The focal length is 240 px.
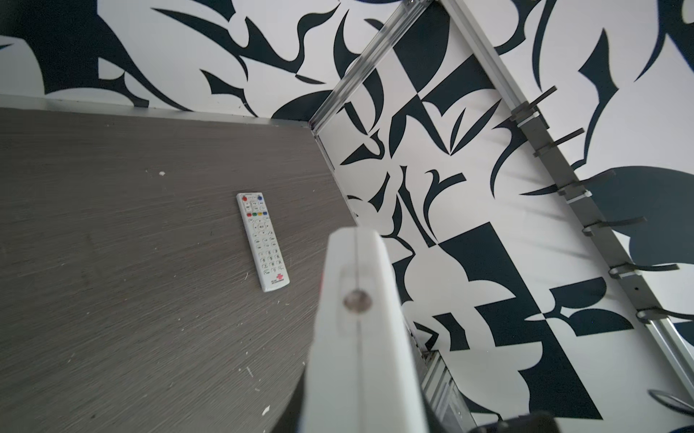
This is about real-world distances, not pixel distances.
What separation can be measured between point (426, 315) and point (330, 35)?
0.705 m

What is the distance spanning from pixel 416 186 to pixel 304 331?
41.1cm

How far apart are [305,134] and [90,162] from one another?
0.447m

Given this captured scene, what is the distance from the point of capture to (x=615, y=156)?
0.413 m

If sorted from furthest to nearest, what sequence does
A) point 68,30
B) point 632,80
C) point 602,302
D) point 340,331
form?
point 602,302
point 632,80
point 68,30
point 340,331

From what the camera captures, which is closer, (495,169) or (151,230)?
(151,230)

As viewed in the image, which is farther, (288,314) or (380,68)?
(380,68)

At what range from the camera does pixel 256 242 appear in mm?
441

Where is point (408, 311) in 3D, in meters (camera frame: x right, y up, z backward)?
(0.157, -0.290, -0.719)

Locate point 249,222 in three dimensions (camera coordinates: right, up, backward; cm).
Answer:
(-19.8, -2.7, -45.2)

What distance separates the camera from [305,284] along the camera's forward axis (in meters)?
0.498

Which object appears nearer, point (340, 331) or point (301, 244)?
point (340, 331)

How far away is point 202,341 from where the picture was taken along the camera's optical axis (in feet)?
1.140

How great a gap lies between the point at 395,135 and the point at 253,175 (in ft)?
1.192

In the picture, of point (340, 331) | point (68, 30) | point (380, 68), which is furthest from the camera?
point (380, 68)

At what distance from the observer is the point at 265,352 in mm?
396

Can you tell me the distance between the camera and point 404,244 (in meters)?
0.685

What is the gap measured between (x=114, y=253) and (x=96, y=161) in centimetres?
13.4

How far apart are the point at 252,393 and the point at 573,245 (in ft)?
2.011

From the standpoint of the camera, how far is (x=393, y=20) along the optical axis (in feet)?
1.861

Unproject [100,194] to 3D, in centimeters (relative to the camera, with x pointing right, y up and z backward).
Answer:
(-35.8, 1.6, -34.0)

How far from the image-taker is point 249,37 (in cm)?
44.5

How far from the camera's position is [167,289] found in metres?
0.346
